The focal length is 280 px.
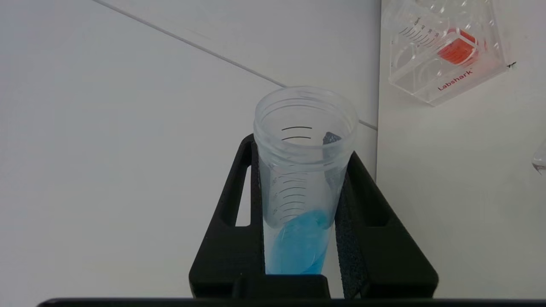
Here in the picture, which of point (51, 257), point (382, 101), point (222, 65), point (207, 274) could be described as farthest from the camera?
point (382, 101)

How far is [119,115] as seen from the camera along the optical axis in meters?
0.28

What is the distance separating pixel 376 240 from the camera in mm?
73

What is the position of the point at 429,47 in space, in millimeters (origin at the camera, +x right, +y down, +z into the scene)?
(157, -103, 269)

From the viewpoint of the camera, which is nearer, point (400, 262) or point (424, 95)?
point (400, 262)

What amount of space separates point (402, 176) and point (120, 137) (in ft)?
1.10

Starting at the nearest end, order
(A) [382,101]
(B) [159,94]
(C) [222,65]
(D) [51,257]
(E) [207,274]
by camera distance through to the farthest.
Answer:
(E) [207,274] → (D) [51,257] → (B) [159,94] → (C) [222,65] → (A) [382,101]

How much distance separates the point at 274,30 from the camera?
40.4 cm

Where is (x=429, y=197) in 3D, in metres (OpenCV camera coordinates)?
(0.182, 0.052, 0.313)

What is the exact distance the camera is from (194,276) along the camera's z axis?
0.07 m

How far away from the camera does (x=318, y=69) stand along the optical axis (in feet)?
1.39

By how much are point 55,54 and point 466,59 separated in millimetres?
408

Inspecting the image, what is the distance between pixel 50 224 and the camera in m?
0.23

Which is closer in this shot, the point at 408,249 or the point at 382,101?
the point at 408,249

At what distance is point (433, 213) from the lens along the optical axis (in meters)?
0.30

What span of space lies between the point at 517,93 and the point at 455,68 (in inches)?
2.24

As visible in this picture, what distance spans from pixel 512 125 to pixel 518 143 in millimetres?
19

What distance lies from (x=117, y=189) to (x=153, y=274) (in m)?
0.09

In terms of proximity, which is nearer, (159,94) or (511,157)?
(511,157)

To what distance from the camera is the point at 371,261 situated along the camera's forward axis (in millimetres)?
67

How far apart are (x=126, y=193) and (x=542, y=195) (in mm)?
358

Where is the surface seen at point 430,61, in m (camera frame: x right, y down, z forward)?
(0.166, -0.093, 0.282)

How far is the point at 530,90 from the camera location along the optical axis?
0.24m
